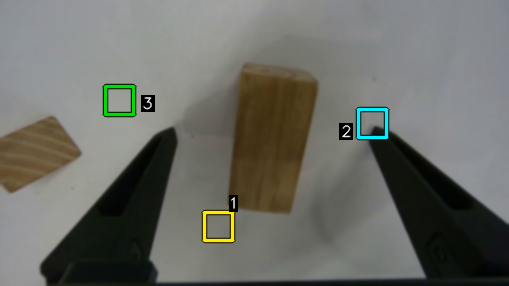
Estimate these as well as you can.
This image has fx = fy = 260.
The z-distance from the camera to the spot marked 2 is 127 millimeters.
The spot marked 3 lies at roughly 126 millimeters from the camera.
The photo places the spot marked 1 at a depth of 157 millimeters.
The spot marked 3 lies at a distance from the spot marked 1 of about 90 millimeters.
